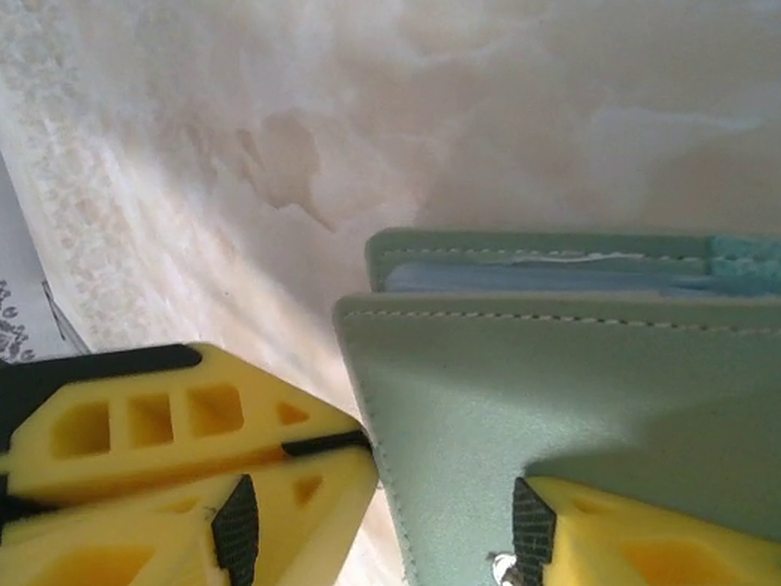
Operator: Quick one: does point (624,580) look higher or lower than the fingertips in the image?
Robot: Lower.
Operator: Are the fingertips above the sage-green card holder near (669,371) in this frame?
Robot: No.
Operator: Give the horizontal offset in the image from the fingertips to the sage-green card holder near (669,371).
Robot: Right 0.032m.
